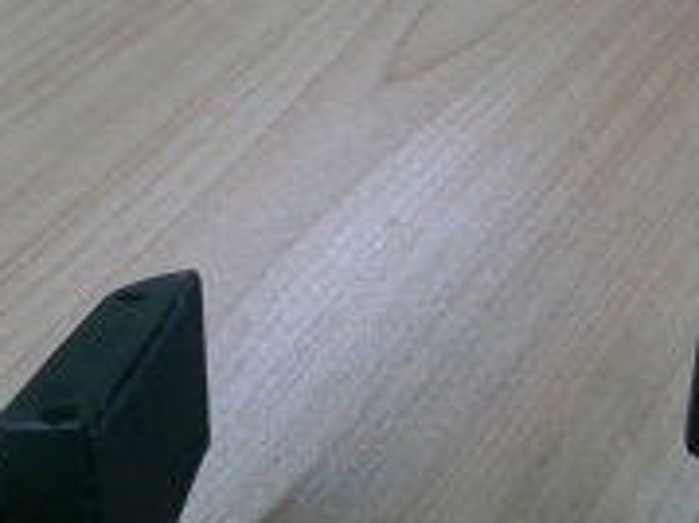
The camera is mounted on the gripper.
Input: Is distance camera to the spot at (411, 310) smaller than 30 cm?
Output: yes
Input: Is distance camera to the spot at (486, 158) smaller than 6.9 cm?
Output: no
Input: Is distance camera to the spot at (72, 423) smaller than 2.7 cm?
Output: no
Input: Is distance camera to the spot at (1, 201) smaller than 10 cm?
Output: no
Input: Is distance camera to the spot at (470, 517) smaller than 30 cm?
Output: yes
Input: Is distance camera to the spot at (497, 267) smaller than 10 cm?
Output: no
